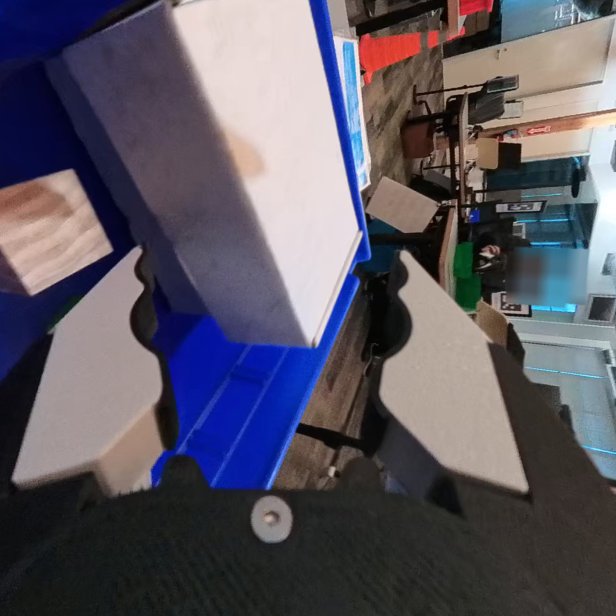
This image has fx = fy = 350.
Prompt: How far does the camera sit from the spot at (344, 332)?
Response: I'd say 2716 millimetres.

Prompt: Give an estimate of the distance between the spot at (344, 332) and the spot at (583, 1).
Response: Roughly 6243 millimetres in a straight line.

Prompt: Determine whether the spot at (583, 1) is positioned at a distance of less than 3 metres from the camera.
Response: No.

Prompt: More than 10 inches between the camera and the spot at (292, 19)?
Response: No.

